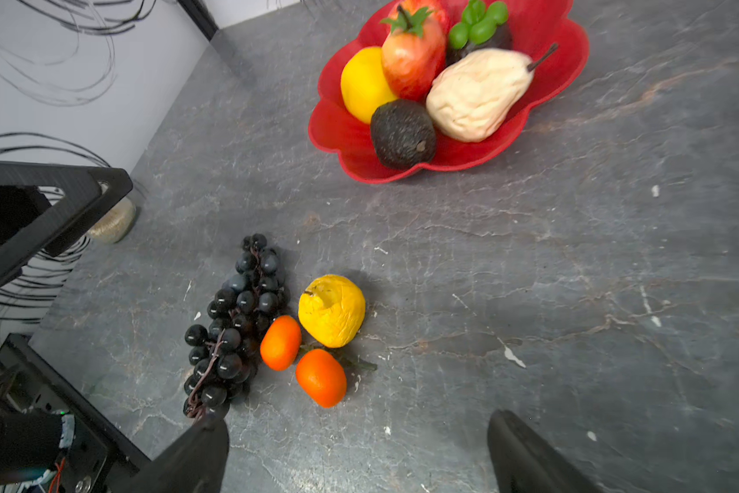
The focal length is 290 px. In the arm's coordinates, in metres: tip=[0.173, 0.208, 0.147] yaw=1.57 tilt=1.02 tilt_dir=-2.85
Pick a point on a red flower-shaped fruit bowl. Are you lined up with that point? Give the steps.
Red flower-shaped fruit bowl: pixel (538, 22)
Going straight down, the gripper lands at: (437, 423)
Offset right in the image: about 0.140 m
Offset up in the image: about 0.301 m
Image right, in the arm's axes = (cos(yaw), sin(yaw)) = (cos(1.57), sin(1.57)) = (0.001, 1.000)
Image up, in the arm's axes = (-sin(yaw), cos(yaw)) = (-1.000, 0.001)
Move = offset right * image right + offset up * image up = 0.140 * (0.001, 1.000) + 0.301 * (-1.000, 0.001) = (-0.301, 0.140) m
Goal = tip + move = (0.173, 0.208) + (-0.301, 0.140) = (-0.128, 0.348) m
Distance to move = sqrt((-0.301)^2 + 0.140^2) = 0.332 m
Lined up (within 0.02 m)? 0.332 >= 0.02, so no
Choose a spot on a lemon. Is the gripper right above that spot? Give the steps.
Lemon: pixel (332, 303)
Going straight down, the gripper lands at: (437, 423)
Offset right in the image: about -0.059 m
Offset up in the image: about 0.077 m
Image right, in the arm's axes = (cos(yaw), sin(yaw)) = (cos(1.57), sin(1.57)) = (0.001, 1.000)
Image up, in the arm's axes = (-sin(yaw), cos(yaw)) = (-1.000, 0.001)
Move = offset right * image right + offset up * image up = -0.059 * (0.001, 1.000) + 0.077 * (-1.000, 0.001) = (-0.077, -0.059) m
Goal = tip + move = (0.173, 0.208) + (-0.077, -0.059) = (0.096, 0.149) m
Distance to move = sqrt((-0.077)^2 + (-0.059)^2) = 0.097 m
Lined up (within 0.02 m)? 0.097 >= 0.02, so no
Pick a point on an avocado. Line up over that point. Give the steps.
Avocado: pixel (402, 131)
Going straight down, the gripper lands at: (437, 423)
Offset right in the image: about 0.011 m (measured in the arm's xy plane; from this camera angle, the point appears left of the landing spot)
Offset up in the image: about 0.204 m
Image right, in the arm's axes = (cos(yaw), sin(yaw)) = (cos(1.57), sin(1.57)) = (0.001, 1.000)
Image up, in the arm's axes = (-sin(yaw), cos(yaw)) = (-1.000, 0.001)
Move = offset right * image right + offset up * image up = 0.011 * (0.001, 1.000) + 0.204 * (-1.000, 0.001) = (-0.204, 0.011) m
Goal = tip + move = (0.173, 0.208) + (-0.204, 0.011) = (-0.031, 0.219) m
Distance to move = sqrt((-0.204)^2 + 0.011^2) = 0.204 m
Lined up to begin with (within 0.02 m)? 0.204 >= 0.02, so no
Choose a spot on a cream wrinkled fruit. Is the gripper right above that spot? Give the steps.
Cream wrinkled fruit: pixel (475, 93)
Going straight down, the gripper lands at: (437, 423)
Offset right in the image: about 0.071 m
Offset up in the image: about 0.212 m
Image right, in the arm's axes = (cos(yaw), sin(yaw)) = (cos(1.57), sin(1.57)) = (0.001, 1.000)
Image up, in the arm's axes = (-sin(yaw), cos(yaw)) = (-1.000, 0.001)
Move = offset right * image right + offset up * image up = 0.071 * (0.001, 1.000) + 0.212 * (-1.000, 0.001) = (-0.212, 0.071) m
Goal = tip + move = (0.173, 0.208) + (-0.212, 0.071) = (-0.039, 0.279) m
Distance to move = sqrt((-0.212)^2 + 0.071^2) = 0.224 m
Lined up (within 0.02 m)? 0.224 >= 0.02, so no
